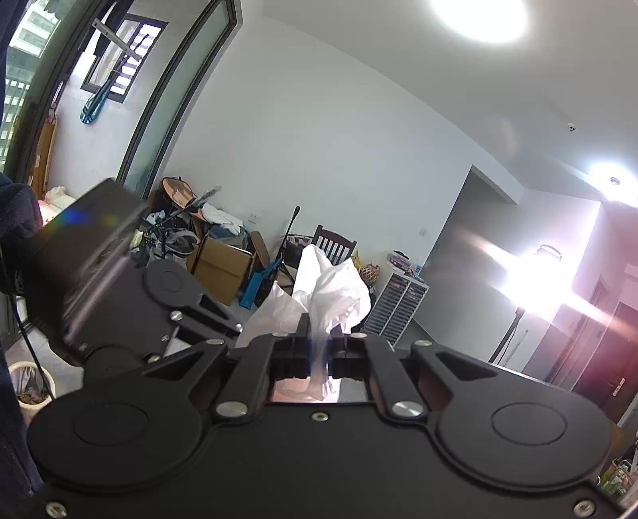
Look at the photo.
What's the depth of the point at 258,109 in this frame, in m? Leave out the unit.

2.647

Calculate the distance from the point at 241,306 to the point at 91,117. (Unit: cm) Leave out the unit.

253.5

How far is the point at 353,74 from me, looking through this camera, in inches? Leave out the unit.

107.6

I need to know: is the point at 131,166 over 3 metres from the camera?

No

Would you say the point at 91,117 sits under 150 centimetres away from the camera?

No

